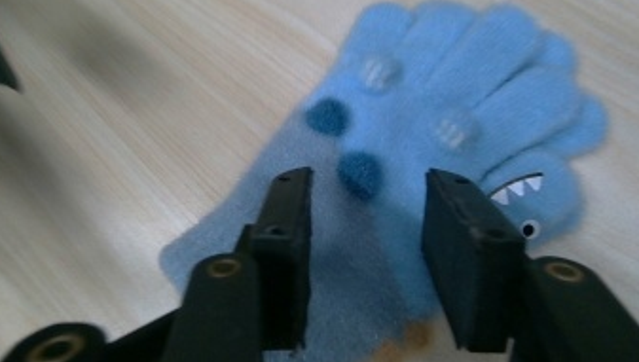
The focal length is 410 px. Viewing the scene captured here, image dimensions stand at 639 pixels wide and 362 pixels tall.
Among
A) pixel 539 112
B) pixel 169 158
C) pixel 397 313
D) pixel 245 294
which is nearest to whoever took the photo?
pixel 245 294

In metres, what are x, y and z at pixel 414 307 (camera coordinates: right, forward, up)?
(0.021, 0.093, -0.029)

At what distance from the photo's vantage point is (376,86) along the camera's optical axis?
0.111m

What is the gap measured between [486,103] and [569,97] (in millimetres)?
26

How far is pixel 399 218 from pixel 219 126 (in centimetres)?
9.1

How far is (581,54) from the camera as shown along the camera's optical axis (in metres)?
0.136

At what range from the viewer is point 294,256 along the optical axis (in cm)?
6.8

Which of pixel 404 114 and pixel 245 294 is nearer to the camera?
pixel 245 294

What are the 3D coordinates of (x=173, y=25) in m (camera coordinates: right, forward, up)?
(-0.063, 0.176, 0.067)

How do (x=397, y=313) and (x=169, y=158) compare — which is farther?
(x=169, y=158)

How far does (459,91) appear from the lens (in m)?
0.128

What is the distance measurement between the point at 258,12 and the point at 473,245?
0.138 metres

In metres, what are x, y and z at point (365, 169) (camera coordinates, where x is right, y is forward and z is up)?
(0.011, 0.096, 0.003)

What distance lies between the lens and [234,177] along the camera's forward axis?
0.153m

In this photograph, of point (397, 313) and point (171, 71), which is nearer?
point (397, 313)

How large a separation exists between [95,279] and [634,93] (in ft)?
0.647

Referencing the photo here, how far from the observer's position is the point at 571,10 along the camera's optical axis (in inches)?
5.51

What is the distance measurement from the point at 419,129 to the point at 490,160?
0.024 meters

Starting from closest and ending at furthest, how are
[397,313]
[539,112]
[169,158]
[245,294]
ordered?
[245,294]
[397,313]
[539,112]
[169,158]

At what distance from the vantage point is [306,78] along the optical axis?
0.511 ft

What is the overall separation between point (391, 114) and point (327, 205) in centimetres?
3.0

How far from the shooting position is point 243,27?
16.8 centimetres

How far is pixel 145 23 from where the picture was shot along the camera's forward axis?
179mm
